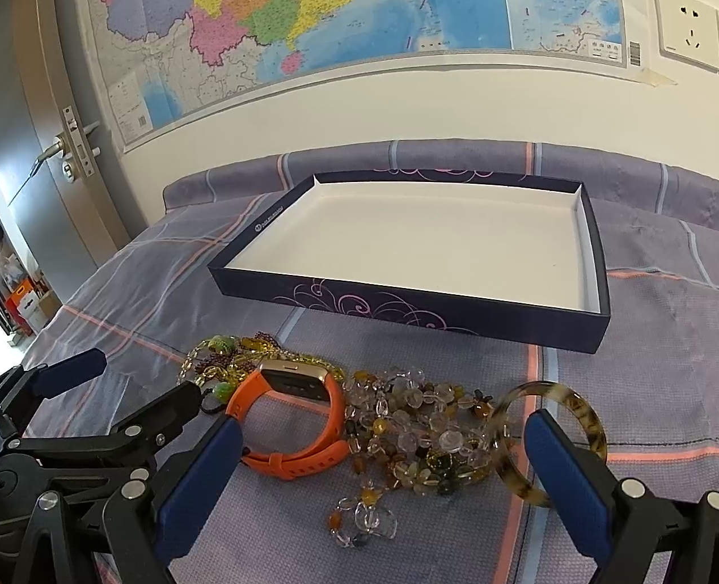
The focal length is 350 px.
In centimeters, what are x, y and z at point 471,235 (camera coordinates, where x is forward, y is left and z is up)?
(28.2, -9.4, 4.9)

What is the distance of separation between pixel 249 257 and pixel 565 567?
32.4 centimetres

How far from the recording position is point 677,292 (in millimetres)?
177

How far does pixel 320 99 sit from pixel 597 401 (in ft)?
1.49

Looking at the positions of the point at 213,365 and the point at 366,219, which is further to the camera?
the point at 366,219

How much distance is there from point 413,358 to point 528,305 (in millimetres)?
72

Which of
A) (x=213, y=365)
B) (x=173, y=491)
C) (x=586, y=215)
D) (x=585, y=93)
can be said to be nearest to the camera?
(x=173, y=491)

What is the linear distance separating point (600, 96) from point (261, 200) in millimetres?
438

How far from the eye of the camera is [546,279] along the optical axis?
222 mm

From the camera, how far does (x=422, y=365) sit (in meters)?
0.19

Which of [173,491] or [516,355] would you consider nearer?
[173,491]

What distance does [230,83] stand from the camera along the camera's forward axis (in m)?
0.44

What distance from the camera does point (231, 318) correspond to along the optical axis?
26.5cm

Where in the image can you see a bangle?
(592, 422)

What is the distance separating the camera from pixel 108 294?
363mm

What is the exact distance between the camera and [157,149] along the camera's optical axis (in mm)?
583

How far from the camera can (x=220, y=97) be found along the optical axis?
46.1 cm

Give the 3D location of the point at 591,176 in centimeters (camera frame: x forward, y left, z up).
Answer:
(31.2, -25.6, 13.7)
